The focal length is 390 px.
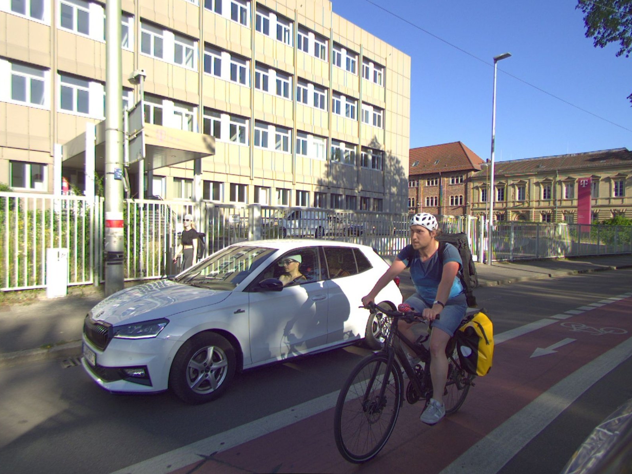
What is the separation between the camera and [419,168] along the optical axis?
242ft

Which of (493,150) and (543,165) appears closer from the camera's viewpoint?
(493,150)

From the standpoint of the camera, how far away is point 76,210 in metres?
7.81

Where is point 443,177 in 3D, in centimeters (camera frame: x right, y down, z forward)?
(2236, -1008, 7033)

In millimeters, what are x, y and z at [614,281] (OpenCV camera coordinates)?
(9344, 1334, 12929)

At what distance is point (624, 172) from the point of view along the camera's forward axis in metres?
53.1

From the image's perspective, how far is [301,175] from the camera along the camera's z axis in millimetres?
35554

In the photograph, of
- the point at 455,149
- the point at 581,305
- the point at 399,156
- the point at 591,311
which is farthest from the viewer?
the point at 455,149

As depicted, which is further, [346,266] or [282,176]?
[282,176]

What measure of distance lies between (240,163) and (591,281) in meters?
24.3

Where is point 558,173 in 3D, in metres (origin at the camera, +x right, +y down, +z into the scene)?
(34.66, -8.80, 58.27)

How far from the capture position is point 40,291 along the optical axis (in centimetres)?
737

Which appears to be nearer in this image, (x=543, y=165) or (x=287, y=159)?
(x=287, y=159)

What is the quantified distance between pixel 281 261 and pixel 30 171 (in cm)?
2774

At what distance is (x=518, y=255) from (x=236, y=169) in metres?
20.3

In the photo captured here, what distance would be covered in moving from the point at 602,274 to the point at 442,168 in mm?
58672

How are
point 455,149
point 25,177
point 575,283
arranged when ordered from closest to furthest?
point 575,283 < point 25,177 < point 455,149

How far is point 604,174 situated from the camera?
179 feet

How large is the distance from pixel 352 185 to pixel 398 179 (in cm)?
867

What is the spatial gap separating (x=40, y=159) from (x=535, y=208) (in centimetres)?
6196

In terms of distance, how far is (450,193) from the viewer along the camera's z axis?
6967 centimetres

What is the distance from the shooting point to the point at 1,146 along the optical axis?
65.3 ft

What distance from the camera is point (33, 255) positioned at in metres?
8.23
